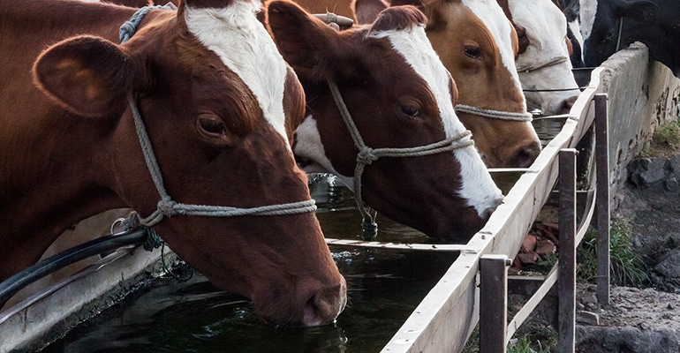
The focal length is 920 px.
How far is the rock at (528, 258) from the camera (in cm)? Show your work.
Edge pixels: (518, 258), (539, 257)
Actual span ≈ 13.0 cm
Span in the image = √((539 − 518)² + (258 − 257)²) = 21 px
Depth = focal length × actual span / span in the image = 920 × 13.0 / 21 = 569.5 cm
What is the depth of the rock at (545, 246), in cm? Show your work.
Edge pixels: (535, 248), (556, 248)
Actual span ≈ 13.4 cm
Span in the image = 556 − 535 = 21 px
Depth = focal length × actual span / span in the image = 920 × 13.4 / 21 = 587.0 cm
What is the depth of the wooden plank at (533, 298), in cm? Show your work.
Edge pixels: (558, 266), (506, 330)
Actual span ≈ 32.5 cm
Span in the image = √((558 − 506)² + (330 − 266)²) = 82 px
Depth = focal length × actual span / span in the image = 920 × 32.5 / 82 = 364.6 cm
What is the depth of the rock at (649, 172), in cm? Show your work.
Edge pixels: (628, 172), (665, 172)
Actual span ≈ 33.8 cm
Span in the image = 665 − 628 = 37 px
Depth = focal length × actual span / span in the image = 920 × 33.8 / 37 = 840.4 cm
